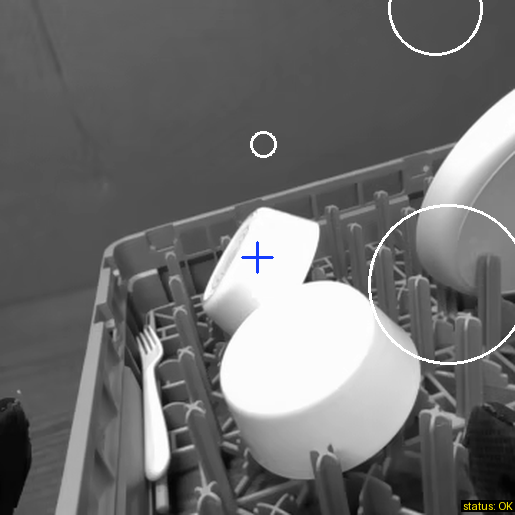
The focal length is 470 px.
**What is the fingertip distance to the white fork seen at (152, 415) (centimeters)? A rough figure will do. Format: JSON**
{"result_cm": 25}

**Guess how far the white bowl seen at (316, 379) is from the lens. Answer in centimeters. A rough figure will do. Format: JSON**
{"result_cm": 23}

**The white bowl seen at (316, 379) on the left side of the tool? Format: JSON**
{"result": false}

